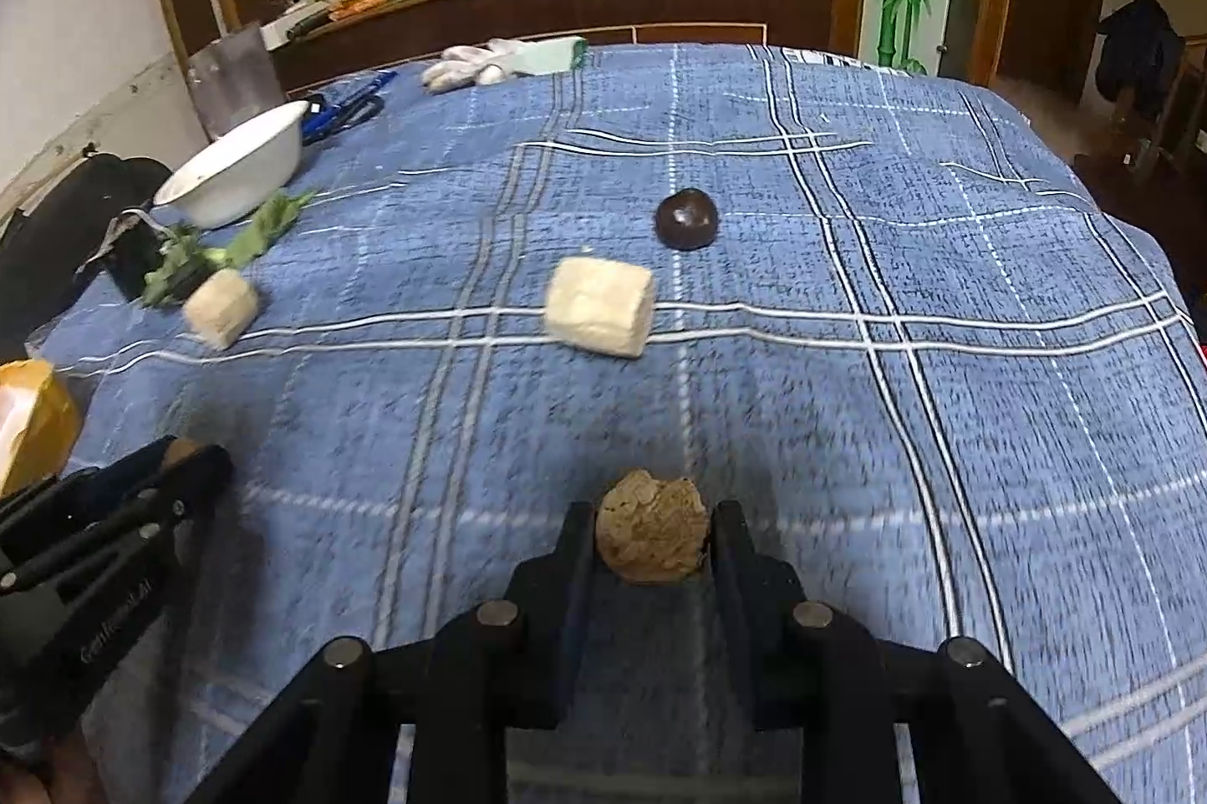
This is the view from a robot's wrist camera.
A laser rangefinder at the camera fires one pulse that strikes both the similar rough tan fruit at (x=653, y=538) and the dark round fruit at (x=686, y=219). Does the reflection off the similar rough tan fruit at (x=653, y=538) come back earlier?

yes

Should the photographer's focus distance for the similar rough tan fruit at (x=653, y=538) be set farther or nearer compared with that for the dark round fruit at (x=686, y=219)?

nearer

